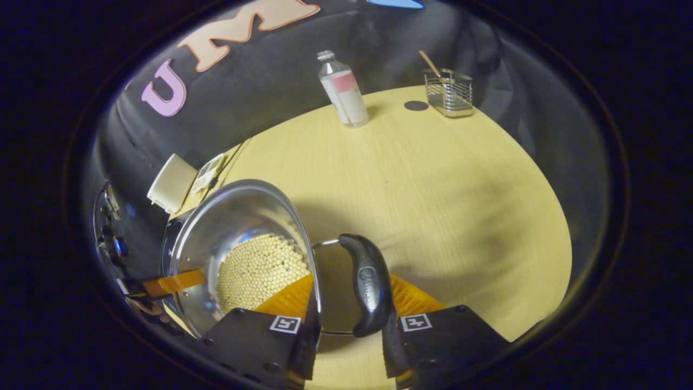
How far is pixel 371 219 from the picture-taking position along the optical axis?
0.688 ft

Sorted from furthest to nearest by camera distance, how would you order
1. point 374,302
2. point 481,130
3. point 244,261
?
point 481,130 > point 244,261 > point 374,302

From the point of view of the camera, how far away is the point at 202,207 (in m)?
0.182

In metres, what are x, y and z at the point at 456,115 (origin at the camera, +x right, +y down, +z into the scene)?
(0.208, -0.182, 0.246)

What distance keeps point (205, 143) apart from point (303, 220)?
603 mm

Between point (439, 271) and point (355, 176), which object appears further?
point (355, 176)

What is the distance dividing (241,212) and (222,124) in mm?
469

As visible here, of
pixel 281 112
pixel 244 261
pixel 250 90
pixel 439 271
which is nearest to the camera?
pixel 439 271

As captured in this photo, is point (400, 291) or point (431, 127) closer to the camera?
point (400, 291)

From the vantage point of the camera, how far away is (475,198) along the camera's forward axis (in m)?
0.176

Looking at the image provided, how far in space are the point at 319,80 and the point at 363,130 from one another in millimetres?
234

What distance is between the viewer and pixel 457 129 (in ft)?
0.794

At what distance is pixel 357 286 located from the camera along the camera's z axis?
0.294 feet

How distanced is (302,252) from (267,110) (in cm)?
48.0

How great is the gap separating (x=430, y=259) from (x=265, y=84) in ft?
1.830

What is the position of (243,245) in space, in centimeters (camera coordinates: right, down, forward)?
(-15.2, 7.6, 21.3)

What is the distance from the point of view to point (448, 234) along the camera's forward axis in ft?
0.552

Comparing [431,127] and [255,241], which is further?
[431,127]

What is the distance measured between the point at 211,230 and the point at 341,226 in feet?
0.660

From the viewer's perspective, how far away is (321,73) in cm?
22.7

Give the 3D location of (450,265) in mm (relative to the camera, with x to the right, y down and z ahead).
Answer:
(111, 81, 149)

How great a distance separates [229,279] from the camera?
0.186 metres

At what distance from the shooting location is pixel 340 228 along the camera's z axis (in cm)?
21.6
